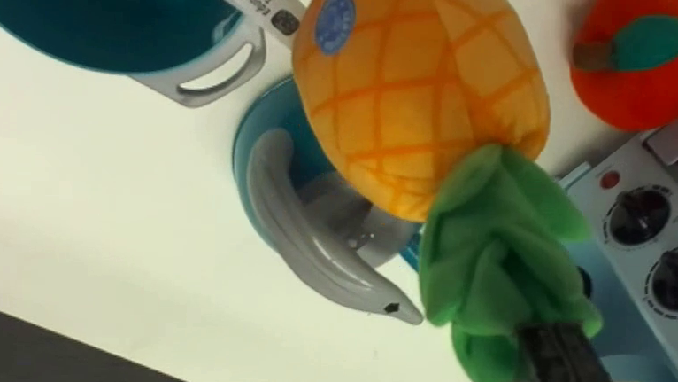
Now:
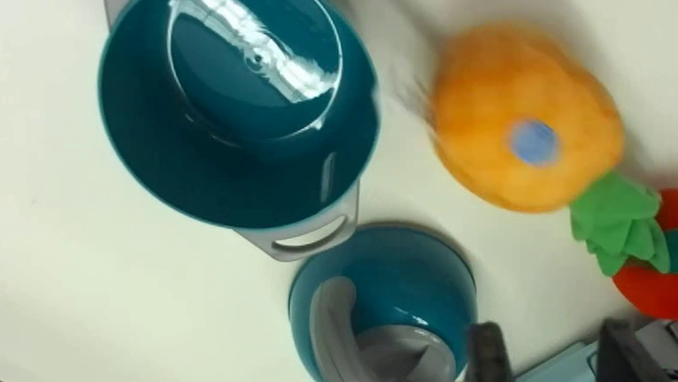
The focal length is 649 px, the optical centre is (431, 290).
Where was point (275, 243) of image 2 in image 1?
[180, 87]
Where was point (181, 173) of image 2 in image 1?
[59, 20]
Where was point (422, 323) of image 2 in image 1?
hidden
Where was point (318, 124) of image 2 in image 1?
out of view
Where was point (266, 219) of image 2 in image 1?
[164, 60]
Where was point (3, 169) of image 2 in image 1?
out of view
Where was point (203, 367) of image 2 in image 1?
[162, 255]
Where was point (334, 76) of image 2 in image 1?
out of view
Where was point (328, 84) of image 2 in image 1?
out of view
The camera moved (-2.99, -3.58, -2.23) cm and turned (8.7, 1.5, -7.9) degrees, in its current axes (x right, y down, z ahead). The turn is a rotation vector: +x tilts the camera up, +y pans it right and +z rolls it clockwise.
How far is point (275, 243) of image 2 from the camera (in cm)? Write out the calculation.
In image 1: (180, 87)
Lens distortion: small
Without the rotation = (180, 87) rotated by (-8.7, -1.5, 7.9) degrees = (193, 157)
Disparity in y = 157 − 243 = -86 px
Pixels from centre = 157 − 290 = -133 px
Depth = (focal length × move down − pixels from centre × move ahead) ÷ disparity = (649 × (-3.58) − (-133) × (-2.23)) ÷ (-86) = (-2323.42 − 296.59) ÷ (-86) = -2620.01 ÷ (-86) = 30.5 cm
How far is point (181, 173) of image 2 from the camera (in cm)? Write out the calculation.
In image 1: (59, 20)
Lens distortion: small
Without the rotation = (59, 20) rotated by (-8.7, -1.5, 7.9) degrees = (90, 80)
Disparity in y = 80 − 173 = -93 px
Pixels from centre = 80 − 290 = -210 px
Depth = (focal length × move down − pixels from centre × move ahead) ÷ disparity = (649 × (-3.58) − (-210) × (-2.23)) ÷ (-93) = (-2323.42 − 468.3) ÷ (-93) = -2791.72 ÷ (-93) = 30.0 cm
